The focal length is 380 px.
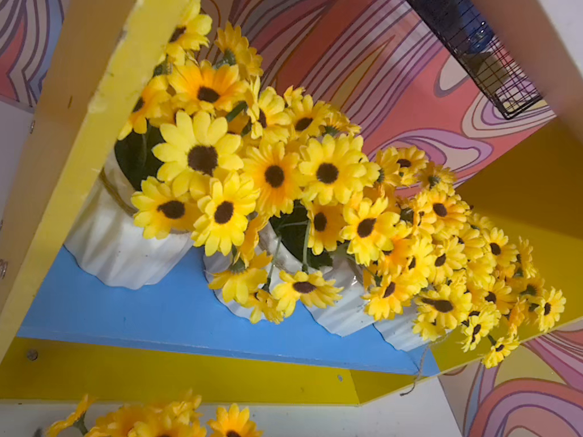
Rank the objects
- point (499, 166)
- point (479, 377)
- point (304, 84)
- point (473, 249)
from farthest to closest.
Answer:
1. point (479, 377)
2. point (304, 84)
3. point (499, 166)
4. point (473, 249)

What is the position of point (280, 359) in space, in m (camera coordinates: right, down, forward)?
(-0.011, 0.121, 0.340)

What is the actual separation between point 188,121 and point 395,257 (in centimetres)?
16.8

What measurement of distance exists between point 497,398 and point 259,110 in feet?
2.70

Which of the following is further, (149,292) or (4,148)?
(4,148)

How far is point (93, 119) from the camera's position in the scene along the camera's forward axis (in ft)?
0.38

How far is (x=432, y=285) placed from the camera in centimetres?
31.5

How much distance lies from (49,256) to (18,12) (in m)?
0.41

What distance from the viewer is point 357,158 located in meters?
0.22

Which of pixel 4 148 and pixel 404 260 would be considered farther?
pixel 4 148

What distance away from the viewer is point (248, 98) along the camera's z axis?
0.19m

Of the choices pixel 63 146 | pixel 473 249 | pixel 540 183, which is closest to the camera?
pixel 63 146

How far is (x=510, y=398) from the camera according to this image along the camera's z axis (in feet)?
2.58

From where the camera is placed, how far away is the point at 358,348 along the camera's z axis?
1.391 feet

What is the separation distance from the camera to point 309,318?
1.286 feet

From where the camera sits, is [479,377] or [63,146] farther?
[479,377]

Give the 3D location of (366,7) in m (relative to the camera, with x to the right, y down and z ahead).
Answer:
(0.096, -0.266, 0.559)

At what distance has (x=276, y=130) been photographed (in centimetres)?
20.4

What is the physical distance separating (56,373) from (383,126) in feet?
2.08

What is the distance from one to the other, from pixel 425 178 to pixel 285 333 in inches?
8.11

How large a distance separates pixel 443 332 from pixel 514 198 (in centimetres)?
23.7

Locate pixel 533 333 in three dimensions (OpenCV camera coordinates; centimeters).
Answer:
(27.2, 12.6, 47.4)

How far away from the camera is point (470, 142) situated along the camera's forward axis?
834 millimetres
